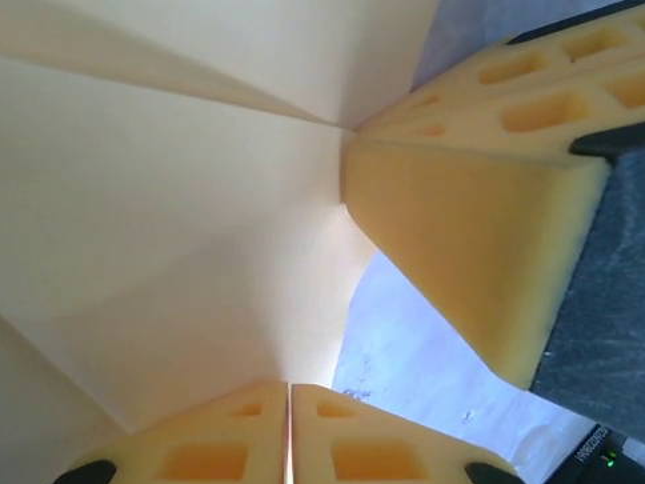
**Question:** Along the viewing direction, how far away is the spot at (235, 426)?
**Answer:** approx. 7.5cm

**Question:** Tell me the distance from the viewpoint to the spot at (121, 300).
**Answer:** approx. 6.9cm

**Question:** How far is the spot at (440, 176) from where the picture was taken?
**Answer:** approx. 6.6cm

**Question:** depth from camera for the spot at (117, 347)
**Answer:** approx. 7.2cm

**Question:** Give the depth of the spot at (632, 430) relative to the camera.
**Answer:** approx. 6.5cm

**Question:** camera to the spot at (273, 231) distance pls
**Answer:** approx. 8.4cm

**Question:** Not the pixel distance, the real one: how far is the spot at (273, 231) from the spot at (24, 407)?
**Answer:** approx. 4.2cm

